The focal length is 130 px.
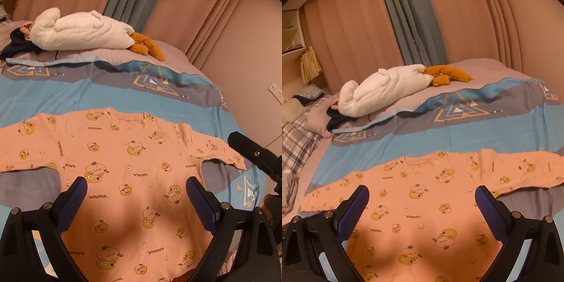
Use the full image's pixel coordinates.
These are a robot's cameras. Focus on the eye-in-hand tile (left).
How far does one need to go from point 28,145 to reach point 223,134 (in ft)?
2.31

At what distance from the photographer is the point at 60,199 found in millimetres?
75

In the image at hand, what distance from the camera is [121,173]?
10.49 inches

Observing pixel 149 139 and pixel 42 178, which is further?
pixel 149 139

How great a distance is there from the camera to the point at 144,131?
14.37 inches

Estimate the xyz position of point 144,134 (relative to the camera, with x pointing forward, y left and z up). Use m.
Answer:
(0.358, -0.010, 0.017)

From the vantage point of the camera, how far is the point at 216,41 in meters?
1.14

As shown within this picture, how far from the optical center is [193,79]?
2.175 feet

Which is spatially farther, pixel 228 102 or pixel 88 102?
pixel 228 102

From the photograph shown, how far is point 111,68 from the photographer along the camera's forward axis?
51.0 cm

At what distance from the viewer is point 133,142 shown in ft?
1.08

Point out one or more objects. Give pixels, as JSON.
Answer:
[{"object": "white plush goose", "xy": [82, 30]}]

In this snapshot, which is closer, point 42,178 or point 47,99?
point 42,178

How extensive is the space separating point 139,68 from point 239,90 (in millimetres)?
1163

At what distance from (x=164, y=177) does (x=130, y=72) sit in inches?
19.47

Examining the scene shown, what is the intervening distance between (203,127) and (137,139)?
1.056 feet

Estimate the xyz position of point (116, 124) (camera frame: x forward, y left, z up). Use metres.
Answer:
(0.344, 0.065, 0.044)

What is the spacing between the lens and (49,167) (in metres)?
0.21
